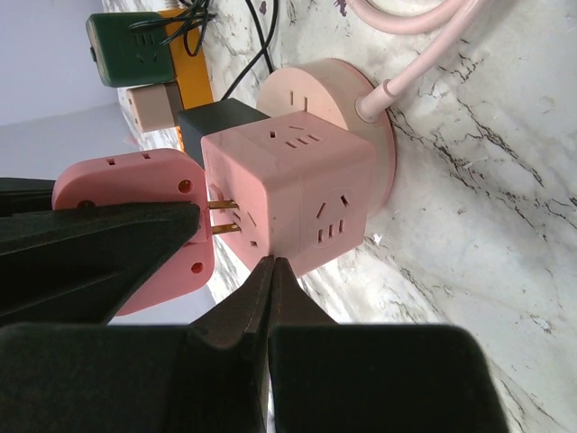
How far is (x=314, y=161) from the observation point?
0.143 metres

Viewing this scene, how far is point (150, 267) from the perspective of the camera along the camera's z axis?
0.457 feet

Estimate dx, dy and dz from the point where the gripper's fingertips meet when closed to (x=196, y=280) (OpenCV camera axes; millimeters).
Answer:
(-37, 9, 14)

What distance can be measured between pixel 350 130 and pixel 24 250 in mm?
135

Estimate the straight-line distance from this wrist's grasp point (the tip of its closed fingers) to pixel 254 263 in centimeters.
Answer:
1.7

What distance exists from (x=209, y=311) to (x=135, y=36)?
296 millimetres

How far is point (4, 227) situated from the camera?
10.6 centimetres

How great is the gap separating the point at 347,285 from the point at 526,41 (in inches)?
7.49

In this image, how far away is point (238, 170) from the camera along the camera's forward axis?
0.144 metres

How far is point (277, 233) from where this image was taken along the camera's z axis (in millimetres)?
143

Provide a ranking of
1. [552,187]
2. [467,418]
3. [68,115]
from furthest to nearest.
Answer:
[68,115]
[552,187]
[467,418]

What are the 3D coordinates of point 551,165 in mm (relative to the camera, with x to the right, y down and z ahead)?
(95, -20, 127)

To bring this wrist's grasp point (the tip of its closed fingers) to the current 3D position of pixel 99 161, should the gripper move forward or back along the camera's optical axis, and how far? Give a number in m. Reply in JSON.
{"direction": "back", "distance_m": 0.019}

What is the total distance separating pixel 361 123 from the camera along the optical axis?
6.66 inches

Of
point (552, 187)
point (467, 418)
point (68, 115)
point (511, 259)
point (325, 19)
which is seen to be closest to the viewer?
point (467, 418)

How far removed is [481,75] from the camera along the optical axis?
0.447 feet

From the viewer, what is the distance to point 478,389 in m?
0.030

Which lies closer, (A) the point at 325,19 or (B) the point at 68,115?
(A) the point at 325,19

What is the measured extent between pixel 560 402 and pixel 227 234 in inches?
6.76

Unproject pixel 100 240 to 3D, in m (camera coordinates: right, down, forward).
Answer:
(-0.067, 0.007, 0.123)

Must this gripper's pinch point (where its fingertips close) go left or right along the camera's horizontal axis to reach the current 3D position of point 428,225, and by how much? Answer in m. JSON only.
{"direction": "right", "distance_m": 0.078}

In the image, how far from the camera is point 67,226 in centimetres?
11.2

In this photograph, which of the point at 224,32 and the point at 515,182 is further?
the point at 224,32

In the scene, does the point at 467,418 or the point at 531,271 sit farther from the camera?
the point at 531,271

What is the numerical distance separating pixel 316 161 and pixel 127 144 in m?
0.792

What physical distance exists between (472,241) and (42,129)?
35.51 inches

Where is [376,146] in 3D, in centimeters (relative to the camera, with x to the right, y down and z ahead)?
(4.2, -3.7, 17.4)
